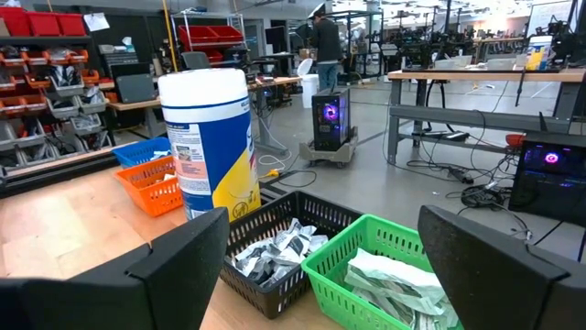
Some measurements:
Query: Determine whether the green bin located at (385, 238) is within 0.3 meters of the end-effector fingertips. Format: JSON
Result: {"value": true}
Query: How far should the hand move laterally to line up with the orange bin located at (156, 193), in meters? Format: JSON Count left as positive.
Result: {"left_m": 0.219}
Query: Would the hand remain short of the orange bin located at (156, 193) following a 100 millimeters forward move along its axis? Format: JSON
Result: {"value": true}
